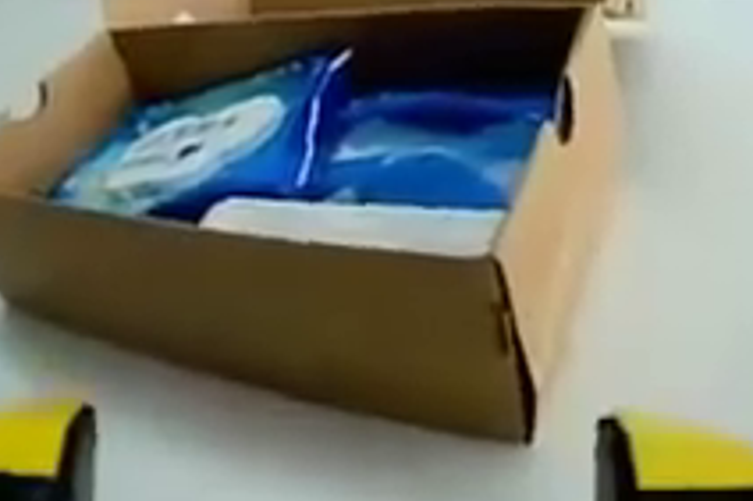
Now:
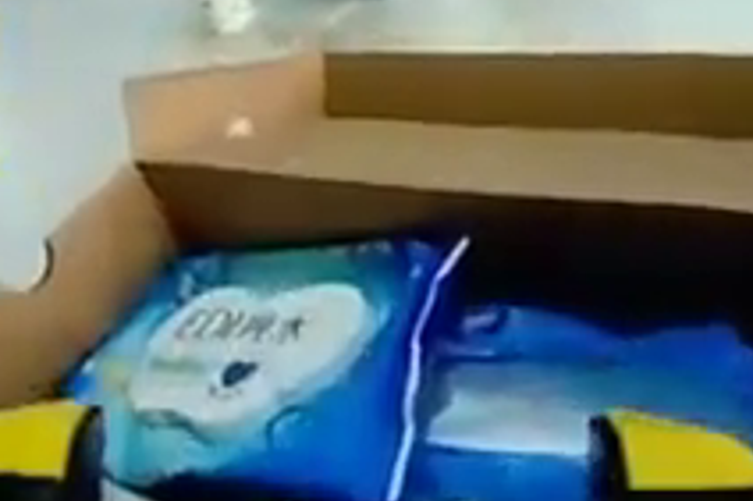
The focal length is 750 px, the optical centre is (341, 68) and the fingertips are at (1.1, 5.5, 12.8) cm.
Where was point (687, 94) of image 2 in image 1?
out of view
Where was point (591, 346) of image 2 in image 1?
[434, 102]
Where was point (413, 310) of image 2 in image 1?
[313, 89]
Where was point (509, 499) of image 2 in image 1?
[383, 177]
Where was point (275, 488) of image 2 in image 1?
[219, 193]
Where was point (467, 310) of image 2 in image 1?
[352, 97]
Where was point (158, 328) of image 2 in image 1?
[124, 151]
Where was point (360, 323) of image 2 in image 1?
[277, 111]
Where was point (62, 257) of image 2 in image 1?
[52, 97]
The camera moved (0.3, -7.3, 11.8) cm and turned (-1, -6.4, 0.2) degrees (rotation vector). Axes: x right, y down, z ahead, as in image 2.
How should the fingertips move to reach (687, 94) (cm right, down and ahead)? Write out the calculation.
In image 1: out of view, so can't triangulate
Depth ≈ 33.3 cm
Right of the camera ≈ 16.6 cm
Down from the camera ≈ 1.2 cm
Offset = (right, down, depth) - fingertips = (16.6, 1.2, 33.3) - (1.1, 5.5, 12.8) = (15.5, -4.3, 20.5) cm
If I closed now, would that point be between the fingertips? no
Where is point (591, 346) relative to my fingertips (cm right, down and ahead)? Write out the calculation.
In image 1: (434, 102)
Lens distortion: too large to triangulate
Depth ≈ 20.3 cm
Right of the camera ≈ 7.4 cm
Down from the camera ≈ 8.2 cm
Offset = (right, down, depth) - fingertips = (7.4, 8.2, 20.3) - (1.1, 5.5, 12.8) = (6.3, 2.7, 7.5) cm
If I closed now, would that point be between the fingertips? no
